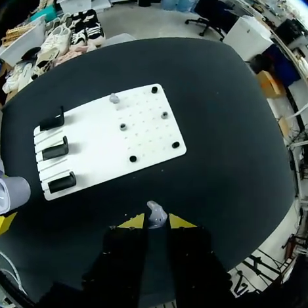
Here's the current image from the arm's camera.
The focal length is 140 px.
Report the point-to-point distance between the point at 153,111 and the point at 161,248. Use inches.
10.6

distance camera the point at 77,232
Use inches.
8.3

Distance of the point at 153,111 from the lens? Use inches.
10.2

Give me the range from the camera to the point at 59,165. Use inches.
8.7

